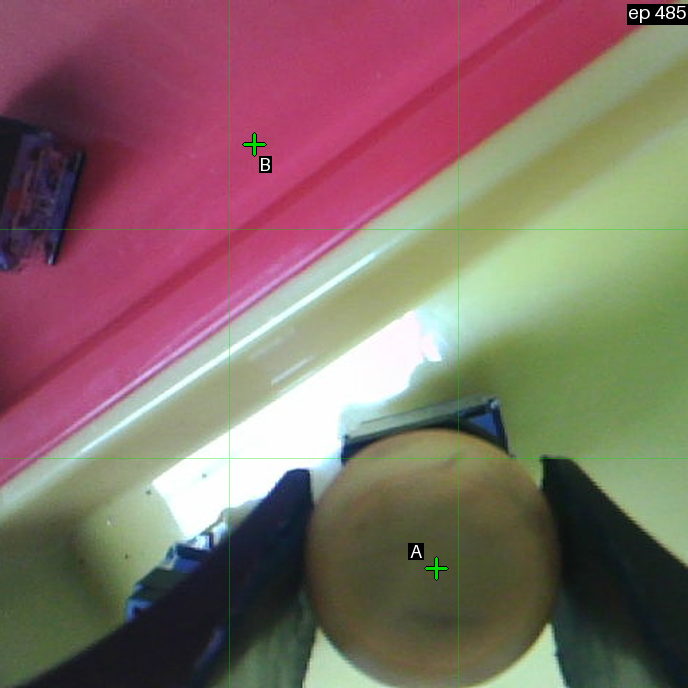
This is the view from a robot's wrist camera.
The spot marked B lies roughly 12.0 centimeters from the fingertips.
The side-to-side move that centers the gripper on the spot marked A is 0.1 centimeters to the left.
